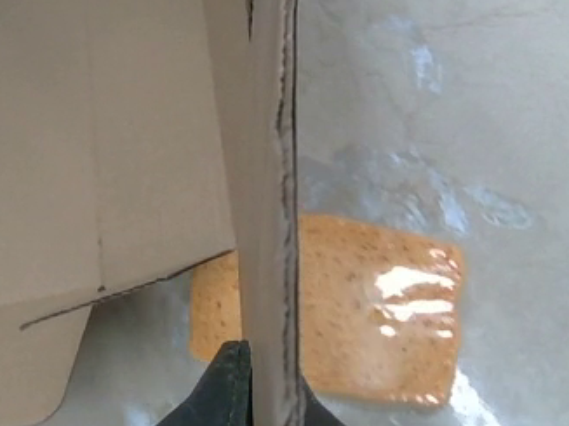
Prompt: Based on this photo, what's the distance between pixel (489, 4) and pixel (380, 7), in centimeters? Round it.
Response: approximately 5 cm

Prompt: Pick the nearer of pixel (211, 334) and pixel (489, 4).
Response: pixel (211, 334)

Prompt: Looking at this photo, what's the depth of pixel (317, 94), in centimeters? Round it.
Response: approximately 33 cm

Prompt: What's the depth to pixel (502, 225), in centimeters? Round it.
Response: approximately 30 cm

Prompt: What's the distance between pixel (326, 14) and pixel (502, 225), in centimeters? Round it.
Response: approximately 13 cm

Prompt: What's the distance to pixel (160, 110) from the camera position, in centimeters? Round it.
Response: approximately 31 cm

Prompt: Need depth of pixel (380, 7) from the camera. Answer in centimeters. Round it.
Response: approximately 34 cm

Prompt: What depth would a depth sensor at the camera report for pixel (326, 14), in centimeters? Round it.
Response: approximately 34 cm

